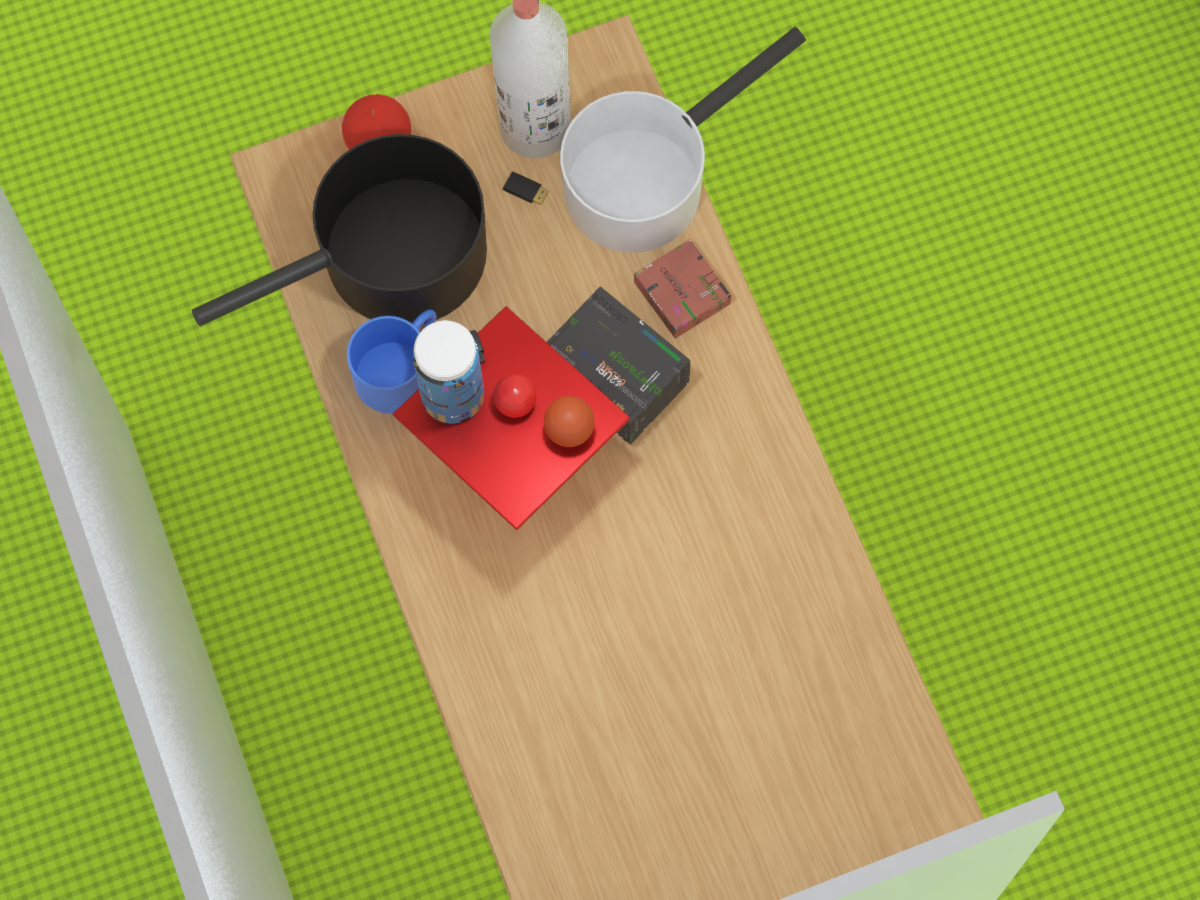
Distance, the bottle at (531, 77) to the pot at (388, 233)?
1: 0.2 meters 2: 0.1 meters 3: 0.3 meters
3: 0.3 meters
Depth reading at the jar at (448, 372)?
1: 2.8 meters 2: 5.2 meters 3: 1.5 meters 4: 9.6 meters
1: 2.8 meters
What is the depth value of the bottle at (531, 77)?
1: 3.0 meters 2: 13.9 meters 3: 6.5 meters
1: 3.0 meters
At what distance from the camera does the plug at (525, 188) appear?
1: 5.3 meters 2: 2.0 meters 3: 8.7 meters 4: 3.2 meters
4: 3.2 meters
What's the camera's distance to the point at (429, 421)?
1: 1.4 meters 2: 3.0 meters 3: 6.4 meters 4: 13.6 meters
2: 3.0 meters
